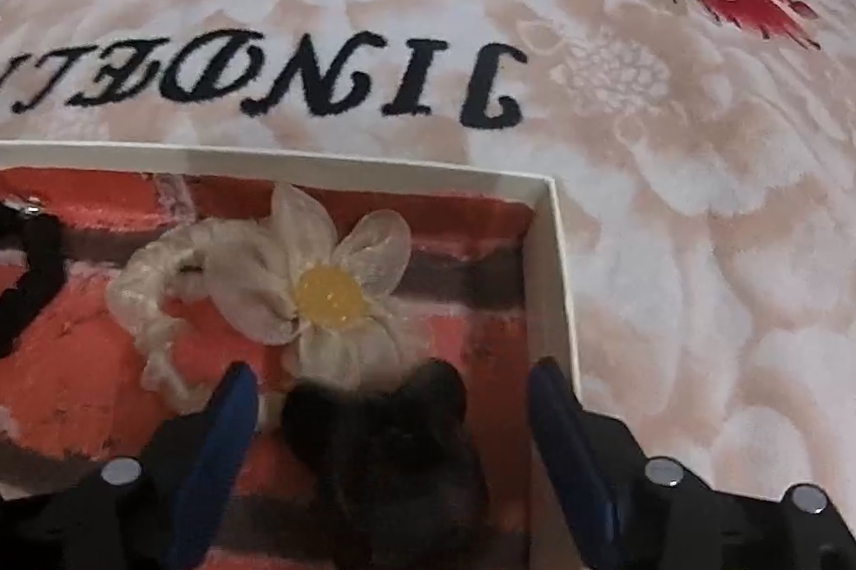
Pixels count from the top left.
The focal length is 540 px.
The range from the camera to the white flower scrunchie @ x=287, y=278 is 135 mm.
